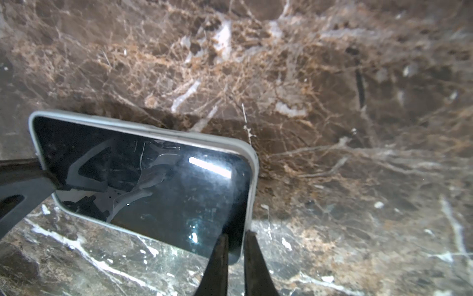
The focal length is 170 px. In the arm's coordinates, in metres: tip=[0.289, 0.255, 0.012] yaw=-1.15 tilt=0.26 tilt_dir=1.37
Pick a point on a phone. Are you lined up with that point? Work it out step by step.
Phone: pixel (143, 179)
Where the gripper would land: (235, 236)
Offset right in the picture ~ -0.060 m
Offset up in the picture ~ 0.027 m
Picture right, in the arm's axes = (cos(yaw), sin(yaw)) = (cos(-1.15), sin(-1.15)) = (0.408, -0.913)
Picture up, in the arm's axes = (-sin(yaw), cos(yaw)) = (0.913, 0.408)
Move = offset right * picture right + offset up * picture up = -0.060 * (0.408, -0.913) + 0.027 * (0.913, 0.408) = (0.000, 0.066) m
New position = tip + move = (0.289, 0.255) + (0.000, 0.066) = (0.289, 0.321) m
Distance to move = sqrt(0.000**2 + 0.066**2) = 0.066 m
Lined up (within 0.02 m)? 0.066 >= 0.02, so no
